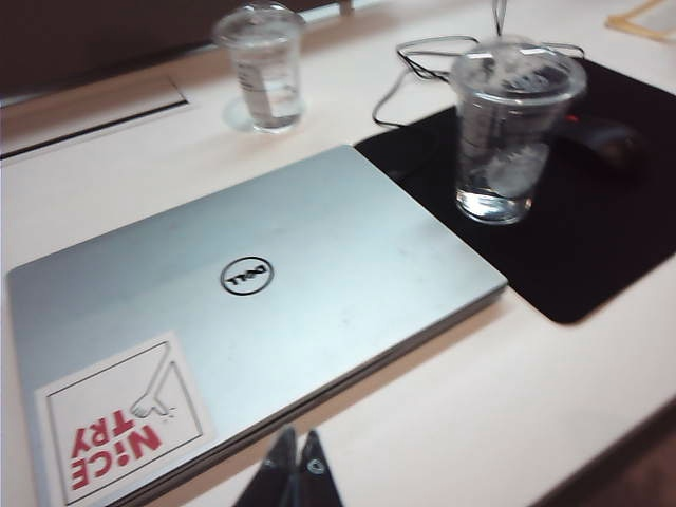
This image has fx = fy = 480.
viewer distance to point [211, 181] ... 19.4 inches.
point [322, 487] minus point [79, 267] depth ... -12.0 inches.
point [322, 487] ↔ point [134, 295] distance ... 12.7 inches.
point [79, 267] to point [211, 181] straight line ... 6.2 inches.
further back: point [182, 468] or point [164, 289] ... Point [164, 289].
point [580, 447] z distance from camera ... 11.2 inches.
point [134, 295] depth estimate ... 14.2 inches.
